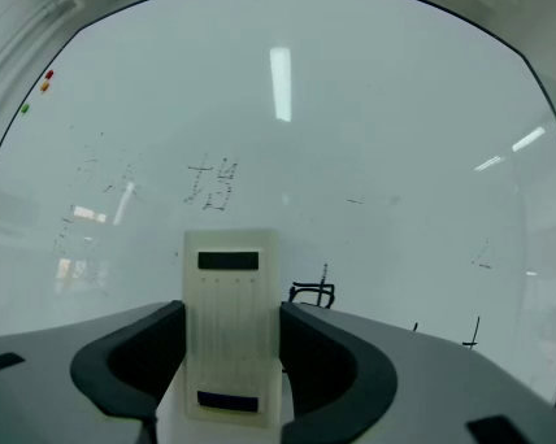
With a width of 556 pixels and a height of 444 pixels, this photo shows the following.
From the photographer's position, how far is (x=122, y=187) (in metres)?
0.14

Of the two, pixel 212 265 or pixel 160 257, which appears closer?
pixel 212 265

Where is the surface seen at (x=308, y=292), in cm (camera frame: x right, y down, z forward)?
(2.0, 4.5, 12.5)

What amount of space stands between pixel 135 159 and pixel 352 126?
0.628 ft

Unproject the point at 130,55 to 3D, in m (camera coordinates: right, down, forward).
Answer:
(-0.208, -0.251, 0.179)

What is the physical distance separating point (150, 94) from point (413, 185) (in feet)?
0.87

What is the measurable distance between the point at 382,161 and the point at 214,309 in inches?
5.93

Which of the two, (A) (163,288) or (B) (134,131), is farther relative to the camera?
(B) (134,131)

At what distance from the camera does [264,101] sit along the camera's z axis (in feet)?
0.50

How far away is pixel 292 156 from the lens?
0.14 m

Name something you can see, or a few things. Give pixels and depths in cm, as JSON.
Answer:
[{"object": "white eraser", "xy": [229, 323], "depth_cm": 8.9}]

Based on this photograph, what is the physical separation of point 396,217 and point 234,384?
0.468ft

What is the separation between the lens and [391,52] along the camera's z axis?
0.550 feet

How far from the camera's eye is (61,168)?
14.4 centimetres

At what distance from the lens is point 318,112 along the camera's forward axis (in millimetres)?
150

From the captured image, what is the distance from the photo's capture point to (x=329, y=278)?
0.13m

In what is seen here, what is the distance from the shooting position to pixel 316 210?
134mm
